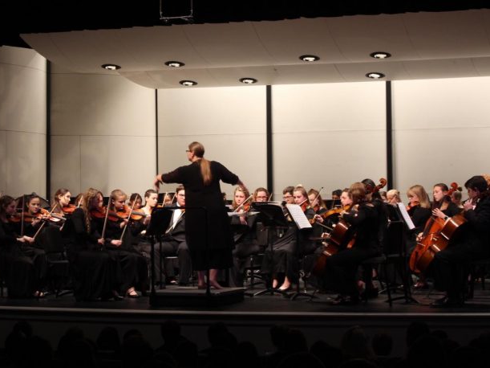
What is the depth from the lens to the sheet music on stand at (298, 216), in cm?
774.2
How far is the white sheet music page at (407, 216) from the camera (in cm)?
786.7
